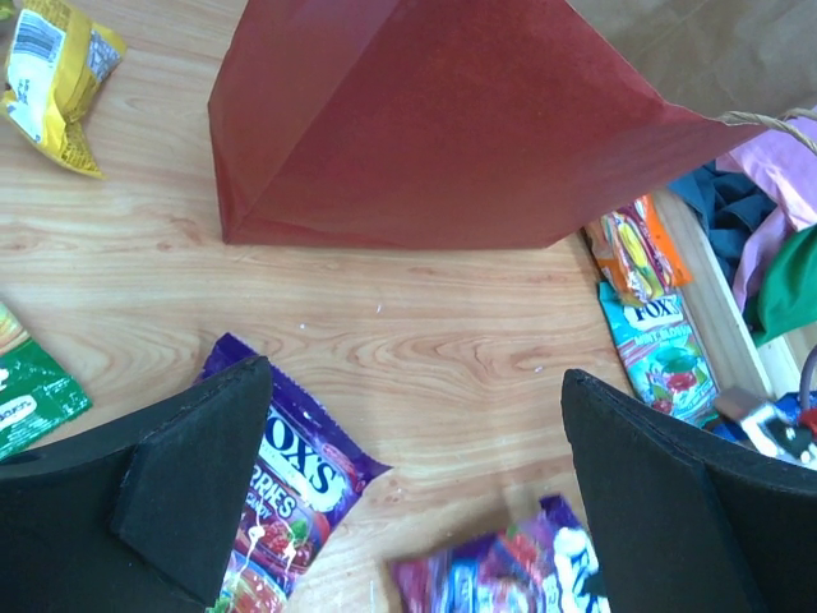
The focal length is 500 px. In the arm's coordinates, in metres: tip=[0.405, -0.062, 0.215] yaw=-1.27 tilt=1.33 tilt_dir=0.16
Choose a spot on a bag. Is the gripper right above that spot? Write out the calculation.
Bag: pixel (421, 124)
Where the gripper would land: (258, 452)
Offset right in the image ≈ 0.010 m
Offset up in the image ≈ 0.118 m
Image right, in the arm's axes = (cos(yaw), sin(yaw)) = (cos(-1.27), sin(-1.27)) = (0.296, -0.955)
Image up, in the arm's axes = (-sin(yaw), cos(yaw)) = (0.955, 0.296)
Move = offset right × image right + offset up × image up = 0.010 × (0.296, -0.955) + 0.118 × (0.955, 0.296) = (0.116, 0.025) m
Target = tip + move = (0.405, -0.062) + (0.116, 0.025) = (0.521, -0.037) m
Distance to move = √(0.116² + 0.025²) = 0.119 m
Lined up (within 0.02 m)? 0.119 ≥ 0.02, so no
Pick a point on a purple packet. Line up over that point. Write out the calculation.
Purple packet: pixel (313, 473)
Where the gripper would land: (258, 452)
Offset right in the image ≈ 0.030 m
Offset up in the image ≈ -0.012 m
Image right, in the arm's axes = (cos(yaw), sin(yaw)) = (cos(-1.27), sin(-1.27)) = (0.296, -0.955)
Image up, in the arm's axes = (-sin(yaw), cos(yaw)) = (0.955, 0.296)
Move = offset right × image right + offset up × image up = 0.030 × (0.296, -0.955) + (-0.012) × (0.955, 0.296) = (-0.003, -0.032) m
Target = tip + move = (0.405, -0.062) + (-0.003, -0.032) = (0.402, -0.094) m
Distance to move = √((-0.003)² + (-0.032)²) = 0.032 m
Lined up before the move (within 0.02 m)? 0.032 ≥ 0.02, so no
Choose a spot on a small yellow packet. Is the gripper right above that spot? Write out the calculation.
Small yellow packet: pixel (64, 54)
Where the gripper would land: (258, 452)
Offset right in the image ≈ -0.155 m
Offset up in the image ≈ 0.203 m
Image right, in the arm's axes = (cos(yaw), sin(yaw)) = (cos(-1.27), sin(-1.27)) = (0.296, -0.955)
Image up, in the arm's axes = (-sin(yaw), cos(yaw)) = (0.955, 0.296)
Move = offset right × image right + offset up × image up = -0.155 × (0.296, -0.955) + 0.203 × (0.955, 0.296) = (0.148, 0.208) m
Target = tip + move = (0.405, -0.062) + (0.148, 0.208) = (0.553, 0.146) m
Distance to move = √(0.148² + 0.208²) = 0.255 m
Lined up (within 0.02 m)? 0.255 ≥ 0.02, so no
